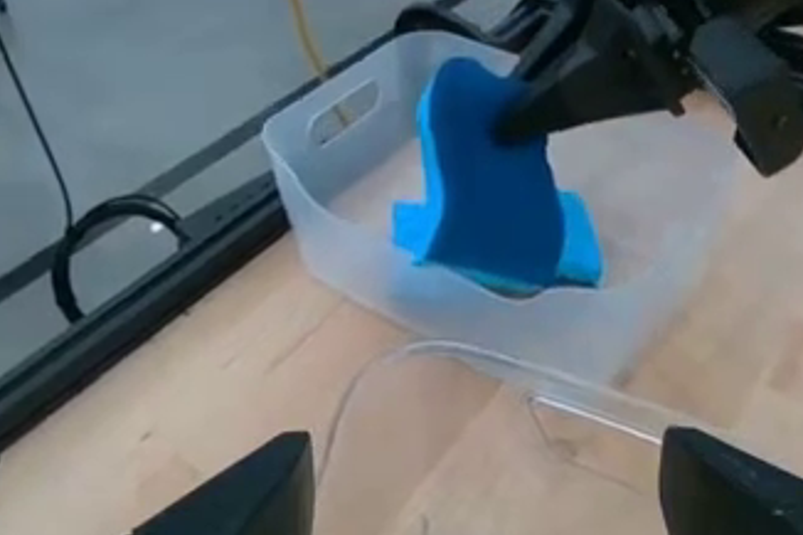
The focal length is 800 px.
How much distance separates the camera from the wavy blue sponge?
(A) 0.361 metres
(B) 0.540 metres
A
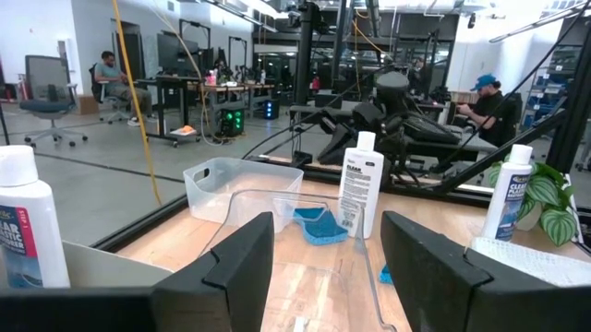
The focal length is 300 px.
How much distance separates the camera from the wavy blue sponge located at [323, 231]?
(A) 0.506 metres
(B) 0.896 metres
A
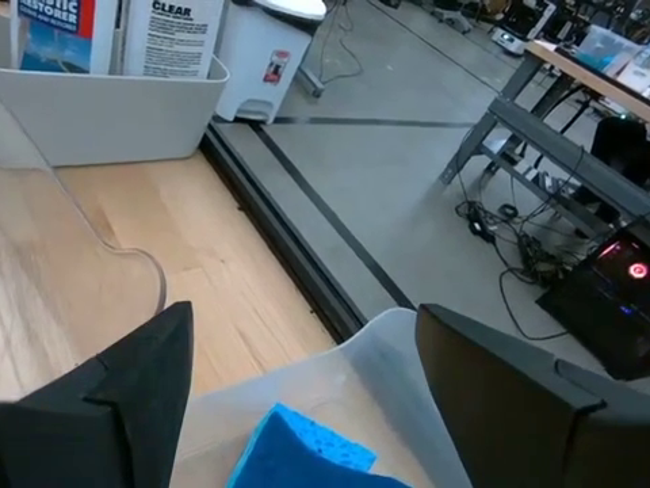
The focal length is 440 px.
How much distance separates the camera from the sponge located at [297, 456]?
(A) 0.278 metres
(B) 0.097 metres
(C) 0.196 metres
(D) 0.138 metres
C
